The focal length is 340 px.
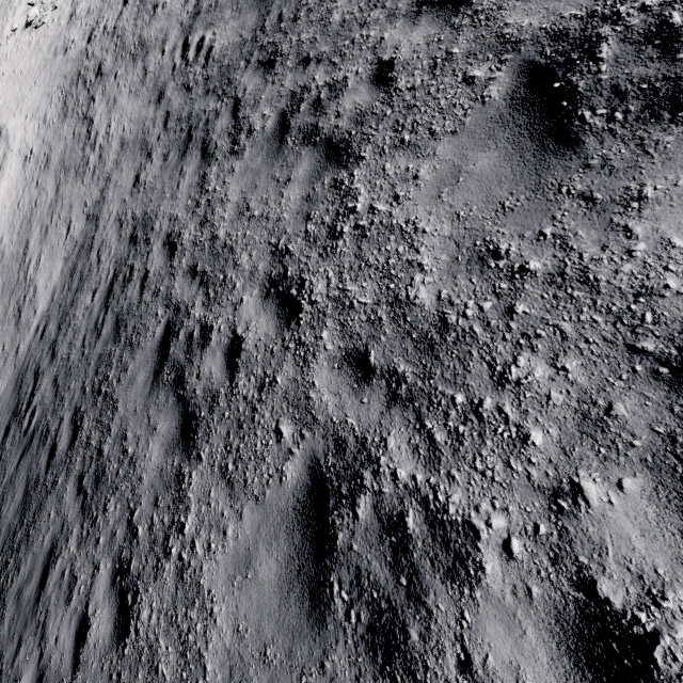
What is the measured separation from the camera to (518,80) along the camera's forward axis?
10.3 feet

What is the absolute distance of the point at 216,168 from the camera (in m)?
6.77

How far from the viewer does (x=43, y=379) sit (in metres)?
9.34

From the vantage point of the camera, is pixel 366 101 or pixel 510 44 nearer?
pixel 510 44

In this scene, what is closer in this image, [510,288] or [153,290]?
[510,288]

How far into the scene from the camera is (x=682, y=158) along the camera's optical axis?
2.18 metres

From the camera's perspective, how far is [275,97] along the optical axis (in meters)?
6.14

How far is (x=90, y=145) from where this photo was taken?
13086 mm

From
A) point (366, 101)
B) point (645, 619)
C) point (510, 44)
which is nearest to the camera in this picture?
point (645, 619)

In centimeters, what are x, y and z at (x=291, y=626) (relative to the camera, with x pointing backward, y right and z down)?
(-270, -39, 226)

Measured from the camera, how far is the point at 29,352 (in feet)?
36.2

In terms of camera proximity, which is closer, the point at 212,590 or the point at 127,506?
the point at 212,590

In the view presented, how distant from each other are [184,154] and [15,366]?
9708 millimetres

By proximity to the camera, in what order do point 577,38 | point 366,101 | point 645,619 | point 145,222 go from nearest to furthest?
point 645,619 < point 577,38 < point 366,101 < point 145,222

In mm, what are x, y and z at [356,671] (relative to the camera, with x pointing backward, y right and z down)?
(-2320, 105, 2244)

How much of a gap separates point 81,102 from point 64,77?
13.4 ft

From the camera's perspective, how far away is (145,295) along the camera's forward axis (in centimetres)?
682

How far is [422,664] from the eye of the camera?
2.11 metres

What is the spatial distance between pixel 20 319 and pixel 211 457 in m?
13.4

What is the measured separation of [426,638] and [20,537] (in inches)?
331

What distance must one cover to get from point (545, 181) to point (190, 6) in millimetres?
14798

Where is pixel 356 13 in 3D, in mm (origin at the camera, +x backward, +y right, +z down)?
(-5398, 245, -5188)

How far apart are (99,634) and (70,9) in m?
31.4
